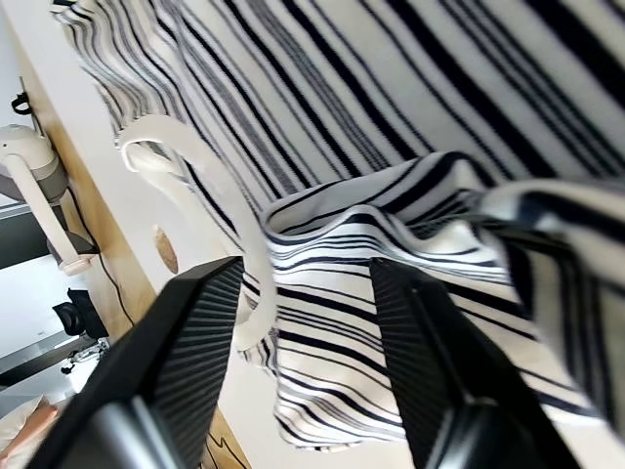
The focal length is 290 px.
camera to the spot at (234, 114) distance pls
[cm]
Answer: approximately 11.9 cm
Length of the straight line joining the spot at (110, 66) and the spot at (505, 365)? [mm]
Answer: approximately 242 mm
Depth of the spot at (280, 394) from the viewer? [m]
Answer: approximately 0.139 m
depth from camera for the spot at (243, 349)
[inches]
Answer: approximately 7.1 in
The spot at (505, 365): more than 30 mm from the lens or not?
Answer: yes
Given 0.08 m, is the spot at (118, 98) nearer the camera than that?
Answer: no
